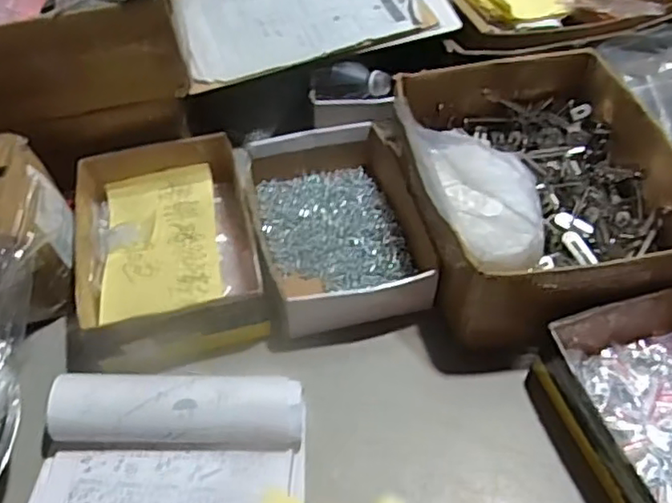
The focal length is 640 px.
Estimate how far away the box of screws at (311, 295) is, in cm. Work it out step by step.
Endpoints: (320, 128), (364, 323)
True size: about 22.3 cm
Apparent size = sqrt((364 - 320)^2 + (323 - 128)^2) = 200 px
Distance from the camera = focal length * true size / apparent size = 640 * 22.3 / 200 = 71.4 cm
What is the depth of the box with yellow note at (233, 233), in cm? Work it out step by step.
Endpoints: (163, 141), (162, 369)
True size: about 24.2 cm
Apparent size = sqrt((163 - 162)^2 + (369 - 141)^2) = 228 px
Distance from the camera = focal length * true size / apparent size = 640 * 24.2 / 228 = 67.9 cm
